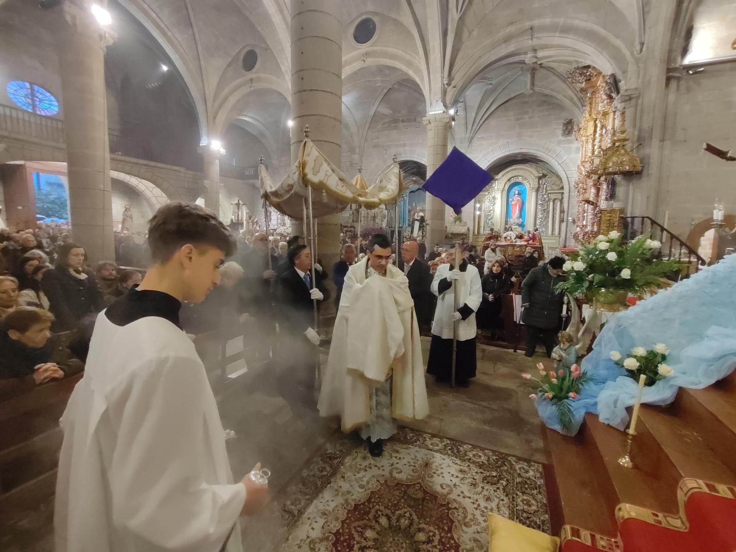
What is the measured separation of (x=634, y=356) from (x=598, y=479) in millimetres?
934

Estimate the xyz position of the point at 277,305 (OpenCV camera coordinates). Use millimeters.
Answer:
(-995, 322, 3656)

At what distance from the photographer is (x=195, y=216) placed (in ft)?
3.43

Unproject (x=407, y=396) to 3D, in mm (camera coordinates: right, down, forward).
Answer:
(364, 1110, 3057)

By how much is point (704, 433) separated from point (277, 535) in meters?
2.77

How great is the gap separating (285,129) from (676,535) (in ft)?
70.9

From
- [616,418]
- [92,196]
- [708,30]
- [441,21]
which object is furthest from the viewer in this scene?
[441,21]

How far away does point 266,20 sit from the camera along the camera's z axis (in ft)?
38.9

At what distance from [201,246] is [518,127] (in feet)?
61.6

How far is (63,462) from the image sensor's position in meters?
1.10

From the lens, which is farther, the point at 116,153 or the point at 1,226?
the point at 116,153

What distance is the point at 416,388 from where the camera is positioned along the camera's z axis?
308 centimetres

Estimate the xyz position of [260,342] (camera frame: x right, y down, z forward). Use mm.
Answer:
(-1435, 886, 4426)

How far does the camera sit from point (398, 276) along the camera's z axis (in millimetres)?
3033

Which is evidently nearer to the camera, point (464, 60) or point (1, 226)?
point (1, 226)

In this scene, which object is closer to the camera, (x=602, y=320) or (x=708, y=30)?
(x=602, y=320)

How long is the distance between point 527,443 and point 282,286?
9.55ft

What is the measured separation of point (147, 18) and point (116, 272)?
12818mm

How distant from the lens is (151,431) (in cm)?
82

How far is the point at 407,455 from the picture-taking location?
3006 millimetres

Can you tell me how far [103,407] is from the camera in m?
0.85

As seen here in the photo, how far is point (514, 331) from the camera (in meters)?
5.82

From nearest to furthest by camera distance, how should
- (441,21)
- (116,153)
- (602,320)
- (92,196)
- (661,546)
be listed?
(661,546), (602,320), (92,196), (441,21), (116,153)
